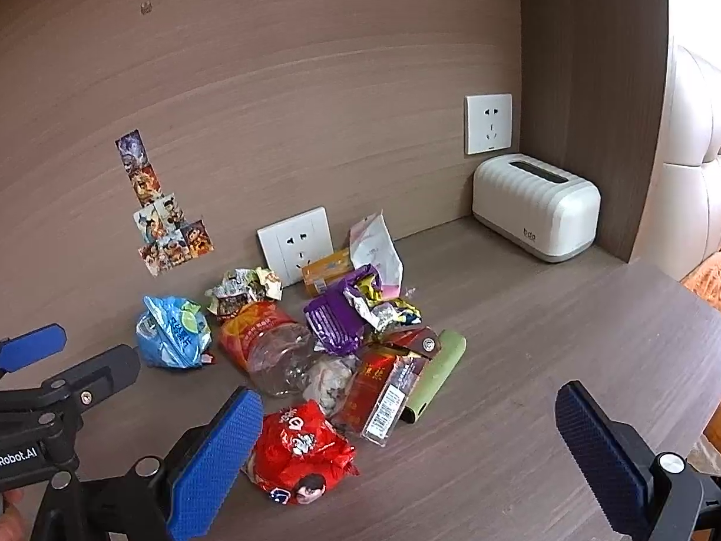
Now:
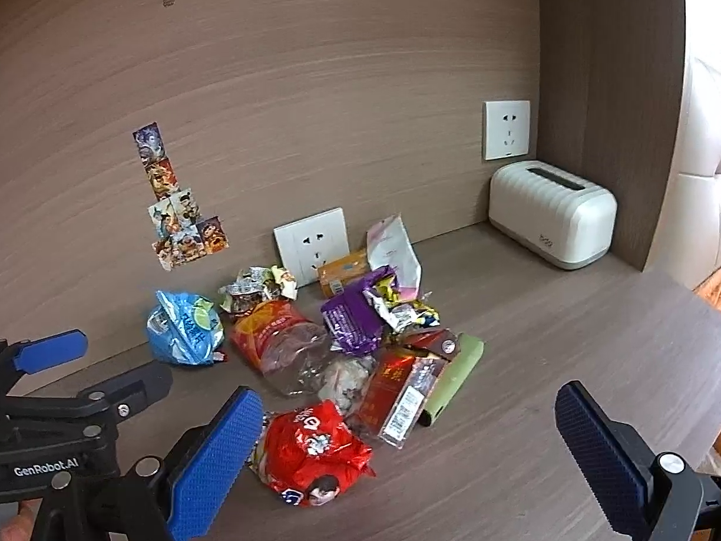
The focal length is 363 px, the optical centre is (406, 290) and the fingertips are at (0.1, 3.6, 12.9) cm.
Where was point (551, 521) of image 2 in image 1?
[537, 516]
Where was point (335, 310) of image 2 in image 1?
[317, 311]
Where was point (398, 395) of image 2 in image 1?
[379, 394]
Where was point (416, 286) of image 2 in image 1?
[398, 284]
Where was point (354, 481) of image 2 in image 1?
[339, 479]
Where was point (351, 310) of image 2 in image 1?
[333, 311]
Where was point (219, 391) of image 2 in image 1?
[212, 392]
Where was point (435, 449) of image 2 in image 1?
[418, 446]
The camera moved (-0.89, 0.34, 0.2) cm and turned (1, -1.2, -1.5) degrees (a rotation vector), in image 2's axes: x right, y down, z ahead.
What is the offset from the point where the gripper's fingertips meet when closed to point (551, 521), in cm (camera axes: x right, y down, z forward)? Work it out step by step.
Match in image 1: (537, 516)
Lens distortion: too large to triangulate
Estimated depth ≈ 19.8 cm
Right of the camera ≈ 10.0 cm
Down from the camera ≈ 16.0 cm
Offset = (right, down, depth) - fingertips = (10.0, 16.0, 19.8) - (0.1, 3.6, 12.9) = (9.9, 12.4, 6.9) cm
Would the fingertips close on that exact spot? no
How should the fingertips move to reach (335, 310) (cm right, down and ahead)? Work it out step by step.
Match in image 1: (317, 311)
Lens distortion: small
Without the rotation = (317, 311) rotated by (-1, 1.2, 1.5) degrees = (324, 315)
Disparity in x = 324 - 335 = -11 px
Pixels from centre = 324 - 406 = -82 px
Depth = (focal length * move right - pixels from centre * move ahead) / disparity = (363 * (-0.89) - (-82) * 0.2) / (-11) = (-323.07 - (-16.4)) / (-11) = -306.67 / (-11) = 27.9 cm
Right of the camera ≈ -5.6 cm
Down from the camera ≈ 1.6 cm
Offset = (right, down, depth) - fingertips = (-5.6, 1.6, 27.9) - (0.1, 3.6, 12.9) = (-5.7, -2.0, 15.0) cm
Would the fingertips close on that exact spot? no
